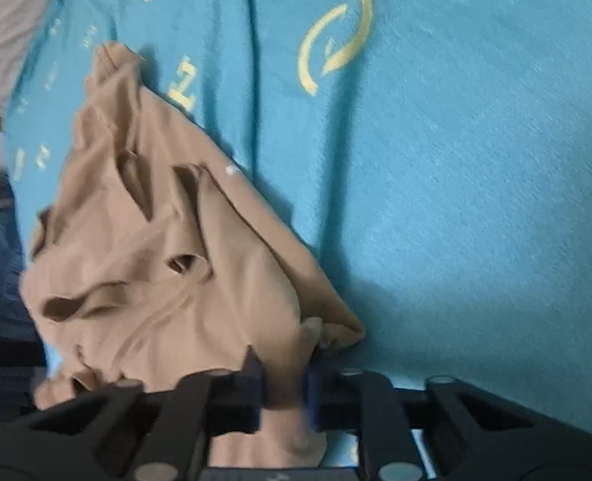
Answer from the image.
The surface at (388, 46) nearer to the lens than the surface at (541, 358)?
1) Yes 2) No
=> 2) No
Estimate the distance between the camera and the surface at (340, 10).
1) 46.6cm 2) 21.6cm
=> 2) 21.6cm
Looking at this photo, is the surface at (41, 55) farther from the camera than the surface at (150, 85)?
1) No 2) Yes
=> 2) Yes
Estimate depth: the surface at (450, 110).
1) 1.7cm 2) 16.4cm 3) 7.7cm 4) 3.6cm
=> 2) 16.4cm
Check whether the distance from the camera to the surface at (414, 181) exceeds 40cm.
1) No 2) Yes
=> 1) No
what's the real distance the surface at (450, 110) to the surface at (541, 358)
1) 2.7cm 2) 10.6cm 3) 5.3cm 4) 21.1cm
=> 2) 10.6cm
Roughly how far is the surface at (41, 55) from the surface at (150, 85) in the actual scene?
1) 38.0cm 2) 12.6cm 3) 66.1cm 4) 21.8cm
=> 3) 66.1cm
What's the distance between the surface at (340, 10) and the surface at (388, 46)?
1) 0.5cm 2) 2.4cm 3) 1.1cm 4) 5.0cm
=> 4) 5.0cm
